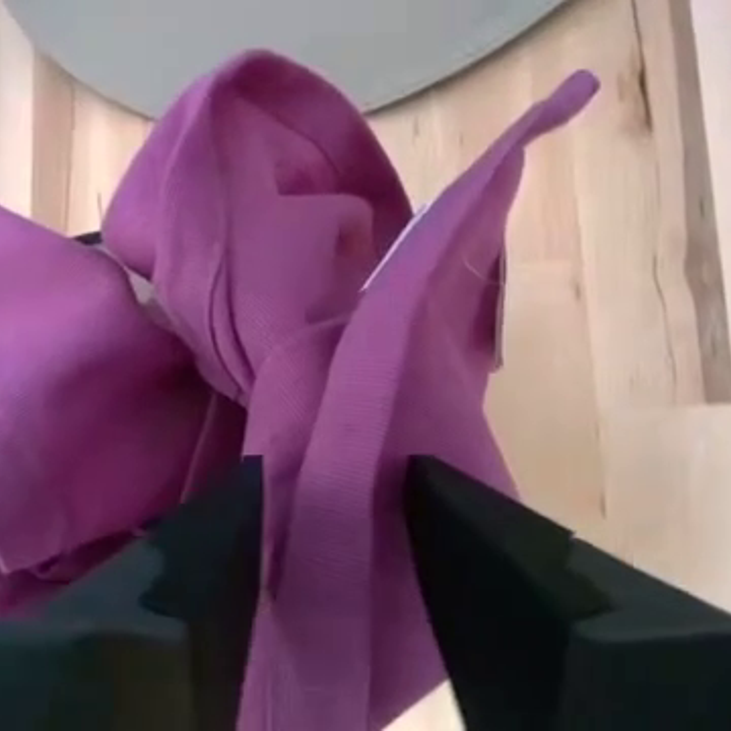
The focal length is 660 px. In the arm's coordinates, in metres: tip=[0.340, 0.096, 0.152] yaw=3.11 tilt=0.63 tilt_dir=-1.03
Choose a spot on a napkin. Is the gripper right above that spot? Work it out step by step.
Napkin: at (236, 366)
Going straight down, the gripper lands at: (341, 486)
Gap right in the image ≈ -0.016 m
Gap up in the image ≈ 0.021 m
Image right, in the arm's axes = (cos(yaw), sin(yaw)) = (cos(3.11), sin(3.11)) = (-1.000, 0.032)
Image up, in the arm's axes = (-sin(yaw), cos(yaw)) = (-0.032, -1.000)
Move = gap right · image right + gap up · image up = -0.016 · (-1.000, 0.032) + 0.021 · (-0.032, -1.000) = (0.015, -0.022) m
New position = tip + move = (0.340, 0.096) + (0.015, -0.022) = (0.355, 0.074) m
Length of the move = √(0.015² + (-0.022)²) = 0.027 m
Lined up (within 0.02 m)? 0.027 ≥ 0.02, so no
